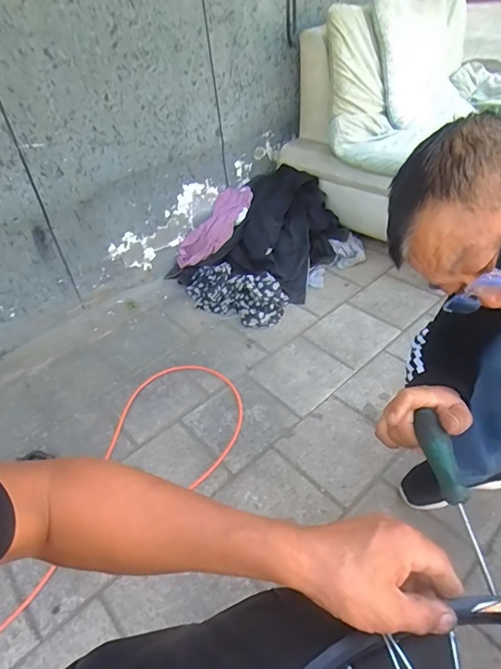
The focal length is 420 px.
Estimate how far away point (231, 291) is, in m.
1.39
